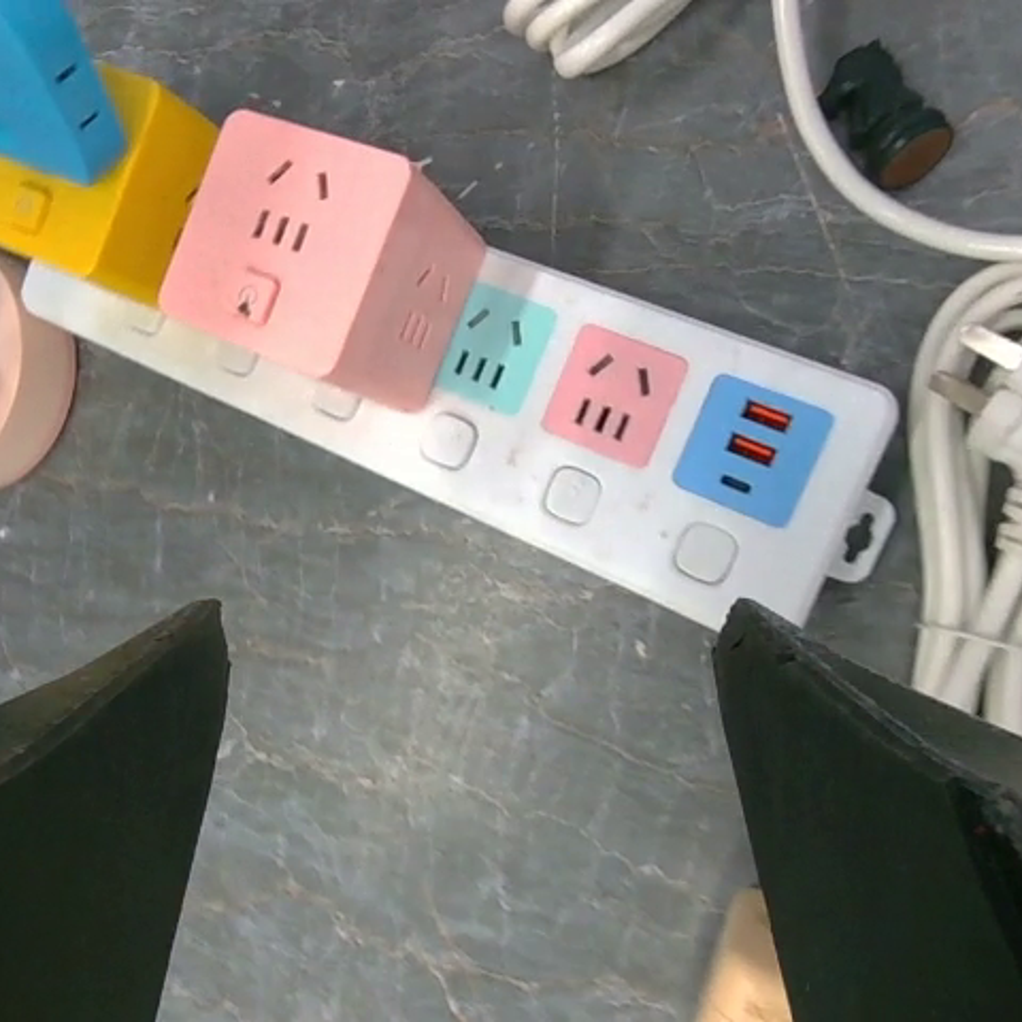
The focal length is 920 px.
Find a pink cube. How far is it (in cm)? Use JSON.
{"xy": [331, 254], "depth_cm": 23.2}
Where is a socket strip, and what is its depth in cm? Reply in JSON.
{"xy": [601, 509], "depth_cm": 26.7}
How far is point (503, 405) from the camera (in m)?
0.278
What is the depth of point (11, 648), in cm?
38.0
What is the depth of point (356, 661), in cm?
32.6
